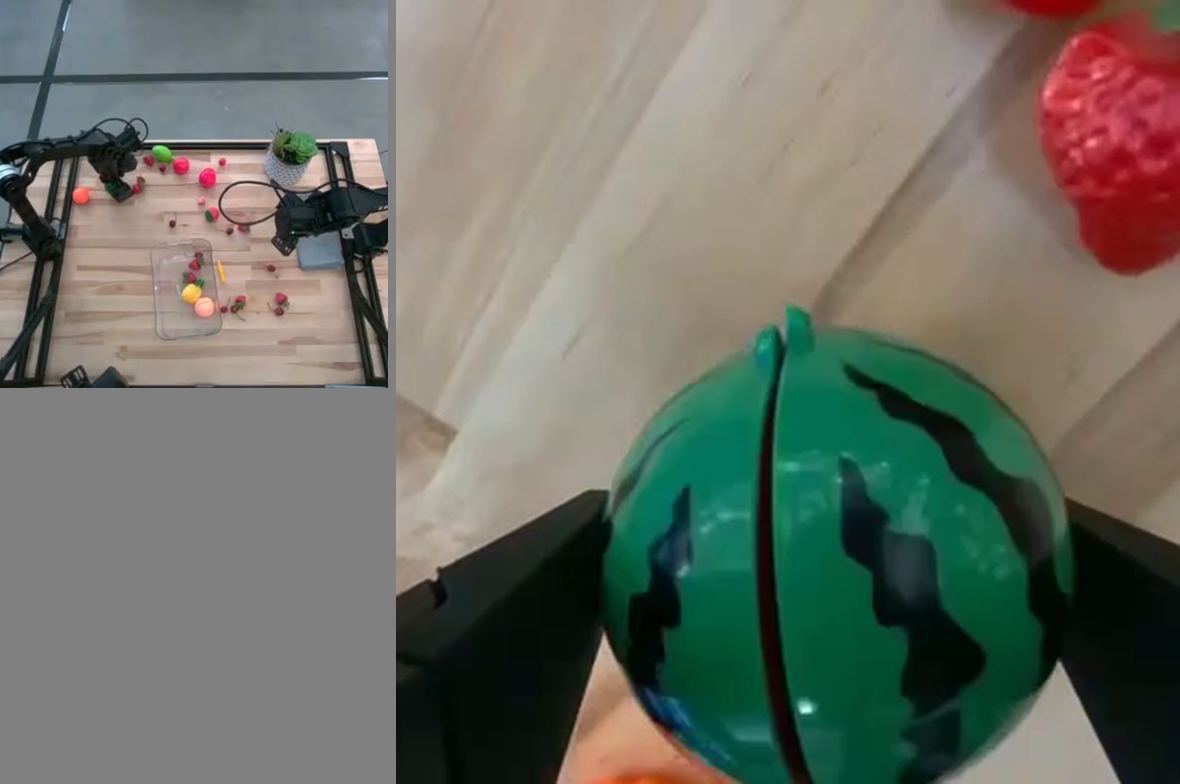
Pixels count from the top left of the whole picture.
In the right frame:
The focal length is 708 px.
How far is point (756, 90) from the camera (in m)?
0.107
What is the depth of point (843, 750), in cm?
7.8
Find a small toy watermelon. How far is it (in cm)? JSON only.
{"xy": [837, 552], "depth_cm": 7.6}
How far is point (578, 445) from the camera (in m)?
0.133
